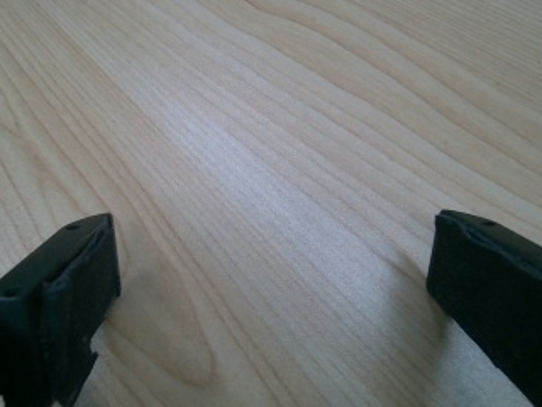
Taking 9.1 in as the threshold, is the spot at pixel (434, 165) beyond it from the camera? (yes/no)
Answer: no
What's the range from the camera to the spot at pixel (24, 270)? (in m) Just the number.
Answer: 0.059
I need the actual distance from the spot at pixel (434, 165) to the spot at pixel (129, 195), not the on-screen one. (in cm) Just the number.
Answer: 9.7
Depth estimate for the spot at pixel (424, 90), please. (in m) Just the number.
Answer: 0.139
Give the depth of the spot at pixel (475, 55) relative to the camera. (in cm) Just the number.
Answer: 15.0
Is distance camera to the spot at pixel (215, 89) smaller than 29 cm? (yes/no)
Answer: yes
